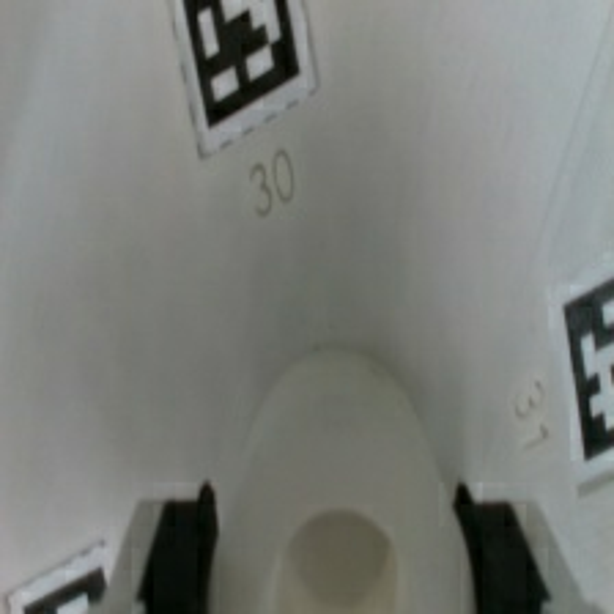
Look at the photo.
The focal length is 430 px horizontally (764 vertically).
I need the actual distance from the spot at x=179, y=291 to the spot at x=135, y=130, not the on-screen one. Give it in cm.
2 cm
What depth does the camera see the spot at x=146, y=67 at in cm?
9 cm
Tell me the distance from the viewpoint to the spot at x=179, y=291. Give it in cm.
9 cm
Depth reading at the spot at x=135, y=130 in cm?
9 cm
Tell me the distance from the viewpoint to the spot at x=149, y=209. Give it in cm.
9 cm
